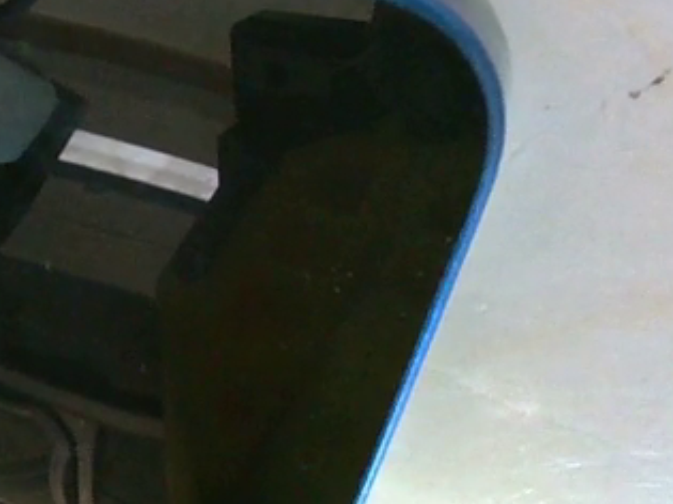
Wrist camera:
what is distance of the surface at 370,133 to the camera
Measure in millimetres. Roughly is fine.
77 millimetres
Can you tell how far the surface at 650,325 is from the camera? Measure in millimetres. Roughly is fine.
87 millimetres
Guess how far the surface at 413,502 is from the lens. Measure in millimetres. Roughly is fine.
98 millimetres
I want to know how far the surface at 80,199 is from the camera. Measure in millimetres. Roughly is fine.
82 millimetres
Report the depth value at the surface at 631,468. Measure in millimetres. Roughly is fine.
94 millimetres
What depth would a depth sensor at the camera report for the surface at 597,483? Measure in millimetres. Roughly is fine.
95 millimetres
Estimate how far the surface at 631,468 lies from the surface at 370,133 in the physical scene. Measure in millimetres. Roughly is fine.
47 millimetres
